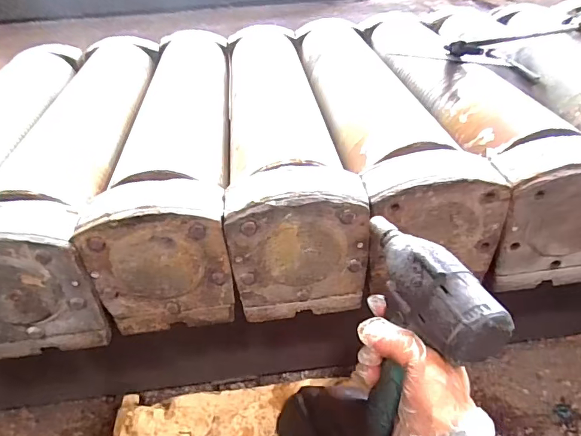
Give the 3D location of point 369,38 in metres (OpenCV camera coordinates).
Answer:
(0.190, -0.433, 1.053)

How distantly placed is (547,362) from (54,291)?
3.284 feet

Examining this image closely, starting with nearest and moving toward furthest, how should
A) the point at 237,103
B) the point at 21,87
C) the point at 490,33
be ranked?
the point at 237,103, the point at 21,87, the point at 490,33

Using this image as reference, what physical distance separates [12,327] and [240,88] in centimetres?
56.3

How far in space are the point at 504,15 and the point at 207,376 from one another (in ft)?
3.526

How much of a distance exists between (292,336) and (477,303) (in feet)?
2.149

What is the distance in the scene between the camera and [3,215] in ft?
1.565

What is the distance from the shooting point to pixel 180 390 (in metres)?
0.958

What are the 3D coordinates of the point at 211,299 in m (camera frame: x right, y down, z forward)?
(-0.098, 0.101, 0.542)

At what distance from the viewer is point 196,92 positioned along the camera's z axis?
0.839 m

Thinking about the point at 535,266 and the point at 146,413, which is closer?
the point at 535,266

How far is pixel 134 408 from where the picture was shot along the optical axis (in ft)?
2.816

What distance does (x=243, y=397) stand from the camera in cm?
88.9

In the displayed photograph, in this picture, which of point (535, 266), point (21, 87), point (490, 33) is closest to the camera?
point (535, 266)

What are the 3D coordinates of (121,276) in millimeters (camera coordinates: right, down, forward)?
(-193, 66, 495)

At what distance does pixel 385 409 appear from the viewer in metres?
0.378

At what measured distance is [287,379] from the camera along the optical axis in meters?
0.944

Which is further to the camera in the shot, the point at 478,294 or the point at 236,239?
the point at 236,239

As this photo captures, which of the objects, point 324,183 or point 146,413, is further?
point 146,413

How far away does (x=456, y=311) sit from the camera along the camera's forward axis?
1.064 feet

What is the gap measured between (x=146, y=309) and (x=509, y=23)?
102.8 cm

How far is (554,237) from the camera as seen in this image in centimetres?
52.8

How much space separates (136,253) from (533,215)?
452 mm
